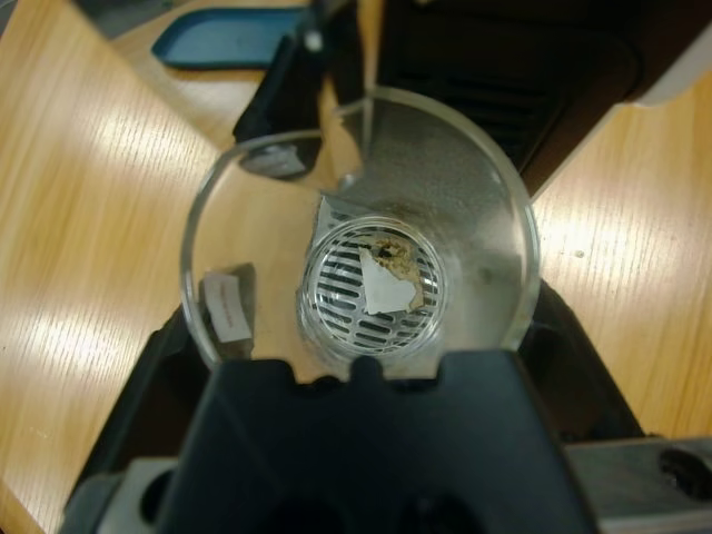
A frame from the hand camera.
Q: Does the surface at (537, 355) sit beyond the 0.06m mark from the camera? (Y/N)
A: Y
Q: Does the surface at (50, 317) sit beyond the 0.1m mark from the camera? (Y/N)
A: Y
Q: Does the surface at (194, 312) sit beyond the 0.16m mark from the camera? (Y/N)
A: N
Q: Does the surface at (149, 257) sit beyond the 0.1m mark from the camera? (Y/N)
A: Y
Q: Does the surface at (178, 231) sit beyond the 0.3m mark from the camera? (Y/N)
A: N
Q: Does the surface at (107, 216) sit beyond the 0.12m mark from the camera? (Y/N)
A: Y
